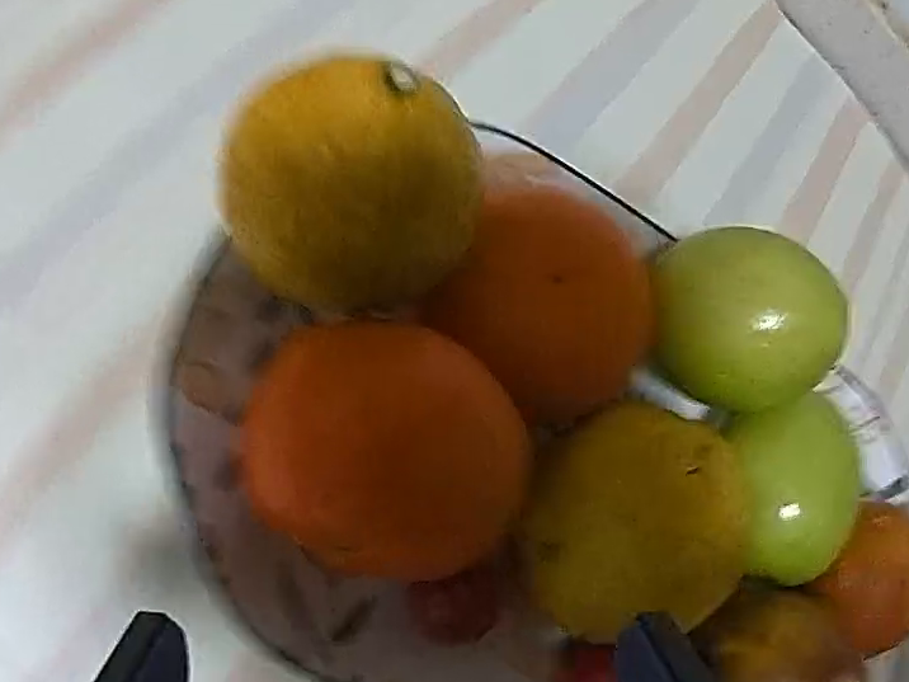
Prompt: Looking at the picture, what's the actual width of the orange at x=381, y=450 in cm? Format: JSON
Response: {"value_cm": 6}

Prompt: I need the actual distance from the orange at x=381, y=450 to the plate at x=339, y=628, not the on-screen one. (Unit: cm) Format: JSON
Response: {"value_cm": 6}

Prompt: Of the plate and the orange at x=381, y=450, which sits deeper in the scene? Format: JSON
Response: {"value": "plate"}

